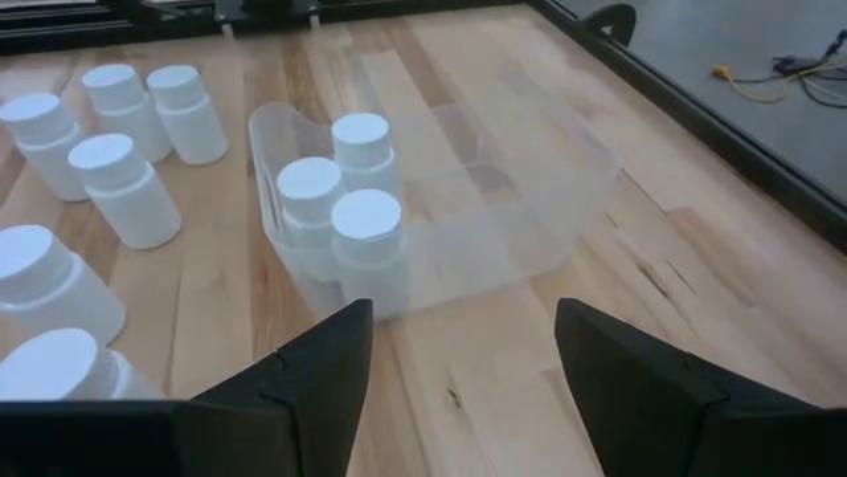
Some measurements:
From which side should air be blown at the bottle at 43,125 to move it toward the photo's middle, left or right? Left.
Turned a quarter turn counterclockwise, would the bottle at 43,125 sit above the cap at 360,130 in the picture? No.
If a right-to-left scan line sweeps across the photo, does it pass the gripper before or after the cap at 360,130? Before.
